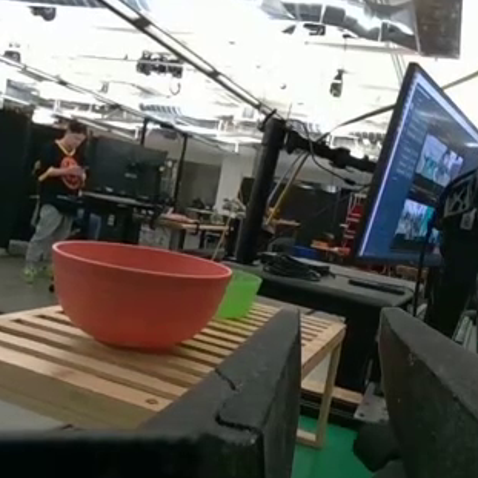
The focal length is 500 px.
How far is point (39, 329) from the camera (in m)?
0.41
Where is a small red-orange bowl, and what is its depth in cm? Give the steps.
Location: (140, 292)
Opposite edges: (55, 287), (217, 307)
Size in the image = √((217 - 55)² + (307 - 287)²) = 163 px
True size ≈ 12.4 cm
Depth = focal length × true size / size in the image = 500 × 12.4 / 163 = 38.0 cm
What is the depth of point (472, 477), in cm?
6.3
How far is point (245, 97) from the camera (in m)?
5.16
